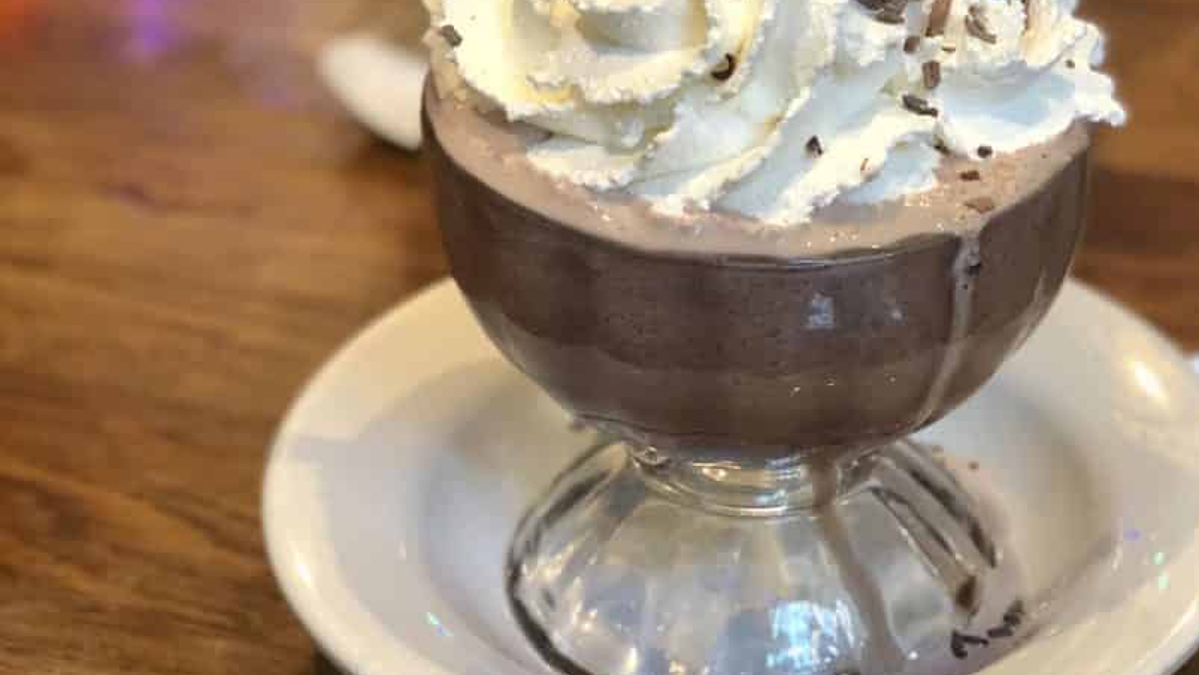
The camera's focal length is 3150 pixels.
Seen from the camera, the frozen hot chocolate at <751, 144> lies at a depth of 57.3 centimetres.
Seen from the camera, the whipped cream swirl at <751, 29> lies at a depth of 57.4 centimetres.
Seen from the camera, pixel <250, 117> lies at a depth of 84.3 centimetres.
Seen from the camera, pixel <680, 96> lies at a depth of 57.2 centimetres.
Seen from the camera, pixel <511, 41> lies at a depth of 59.8 centimetres.
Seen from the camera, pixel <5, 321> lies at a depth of 74.5 centimetres.
